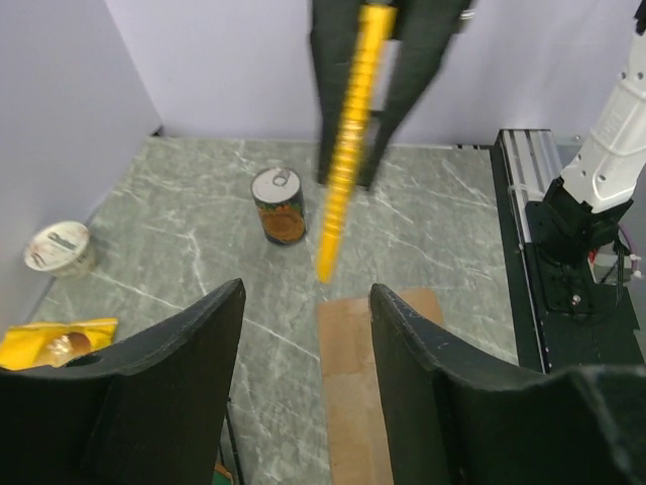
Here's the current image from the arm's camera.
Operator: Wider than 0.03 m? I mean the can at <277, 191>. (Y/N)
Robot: Y.
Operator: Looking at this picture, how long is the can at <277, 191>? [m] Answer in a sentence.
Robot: I'd say 0.120 m.
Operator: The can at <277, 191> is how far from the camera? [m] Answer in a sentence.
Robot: That's 0.570 m.
